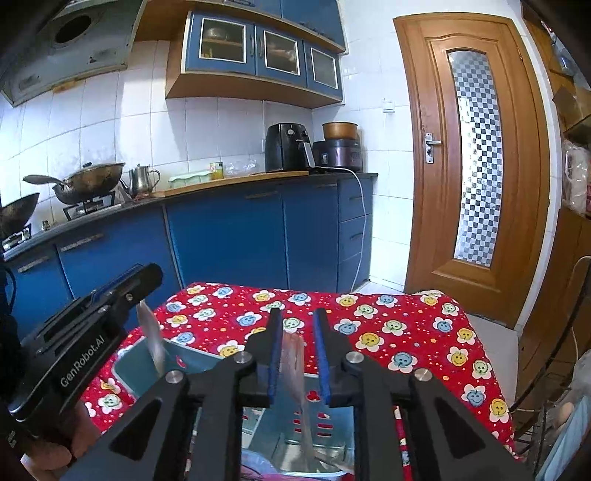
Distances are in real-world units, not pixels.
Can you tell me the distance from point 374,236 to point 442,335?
1.301 meters

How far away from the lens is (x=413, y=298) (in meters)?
0.379

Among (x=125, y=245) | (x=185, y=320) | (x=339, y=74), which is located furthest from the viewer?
(x=339, y=74)

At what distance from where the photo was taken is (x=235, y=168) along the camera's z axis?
3.351 feet

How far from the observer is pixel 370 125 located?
4.095 feet

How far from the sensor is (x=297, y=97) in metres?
1.198

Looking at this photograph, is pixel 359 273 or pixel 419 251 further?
pixel 359 273

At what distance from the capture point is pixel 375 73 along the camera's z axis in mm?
1056

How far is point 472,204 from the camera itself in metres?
0.954

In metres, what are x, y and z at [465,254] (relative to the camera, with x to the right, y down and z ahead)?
(1.001, -0.018, 1.068)

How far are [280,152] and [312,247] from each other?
1.694 ft

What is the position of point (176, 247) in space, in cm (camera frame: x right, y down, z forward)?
(-37.9, -3.0, 64.6)

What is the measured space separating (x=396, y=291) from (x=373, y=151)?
0.970m

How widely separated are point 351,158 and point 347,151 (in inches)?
1.98

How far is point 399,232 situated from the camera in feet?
4.483

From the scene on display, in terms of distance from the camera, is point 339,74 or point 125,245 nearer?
point 125,245

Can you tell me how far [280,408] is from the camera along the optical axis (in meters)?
0.145
